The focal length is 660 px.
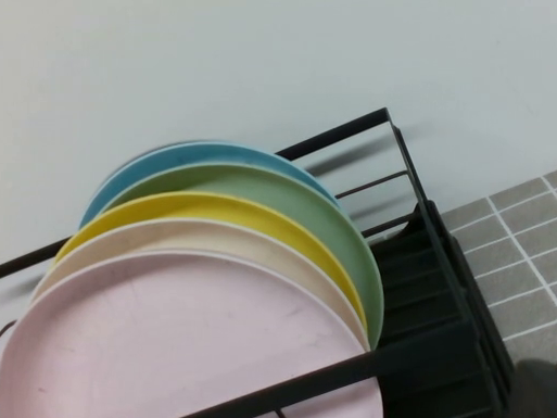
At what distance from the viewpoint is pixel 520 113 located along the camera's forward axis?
0.54 meters

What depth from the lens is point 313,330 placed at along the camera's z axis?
30.3cm

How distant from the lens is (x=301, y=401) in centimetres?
30.4

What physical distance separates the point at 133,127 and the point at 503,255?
317 millimetres

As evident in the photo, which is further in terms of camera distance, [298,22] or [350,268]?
[298,22]

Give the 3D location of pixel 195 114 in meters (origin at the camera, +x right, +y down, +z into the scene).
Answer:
(-0.067, -0.077, 0.540)

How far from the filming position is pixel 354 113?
0.54m

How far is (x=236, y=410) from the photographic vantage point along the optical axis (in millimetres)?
303

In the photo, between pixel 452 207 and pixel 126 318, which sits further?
pixel 452 207

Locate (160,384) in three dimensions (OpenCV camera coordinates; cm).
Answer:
(-5.9, 8.8, 32.8)

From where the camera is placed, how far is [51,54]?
0.52 metres

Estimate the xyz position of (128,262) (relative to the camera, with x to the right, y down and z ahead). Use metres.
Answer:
(-0.067, 0.024, 0.297)

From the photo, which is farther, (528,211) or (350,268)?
(528,211)

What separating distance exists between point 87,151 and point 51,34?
3.86 inches

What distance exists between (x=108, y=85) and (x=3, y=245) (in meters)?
0.19

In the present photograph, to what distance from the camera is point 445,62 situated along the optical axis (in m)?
0.52

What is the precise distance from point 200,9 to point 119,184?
179 millimetres

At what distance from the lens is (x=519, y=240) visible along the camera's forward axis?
0.53 metres

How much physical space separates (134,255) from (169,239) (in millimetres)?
22

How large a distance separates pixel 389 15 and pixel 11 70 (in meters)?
0.29

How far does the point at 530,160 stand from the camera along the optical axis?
56.1 cm
